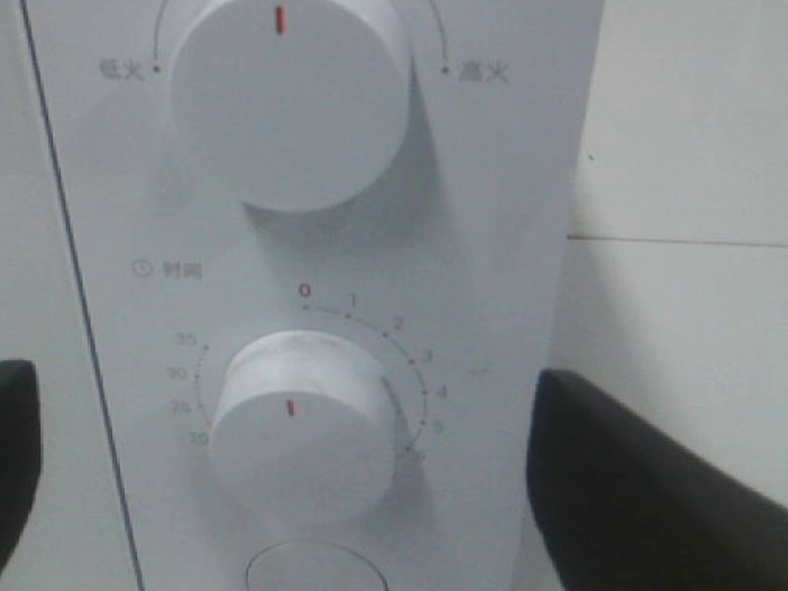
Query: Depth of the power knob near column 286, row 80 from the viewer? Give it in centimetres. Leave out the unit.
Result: 11.3
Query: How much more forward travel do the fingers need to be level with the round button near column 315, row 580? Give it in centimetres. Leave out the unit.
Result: 4.6
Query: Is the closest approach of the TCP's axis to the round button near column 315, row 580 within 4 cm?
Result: No.
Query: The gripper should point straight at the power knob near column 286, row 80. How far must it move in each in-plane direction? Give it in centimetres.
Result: 0.1 to the left; 5.0 up
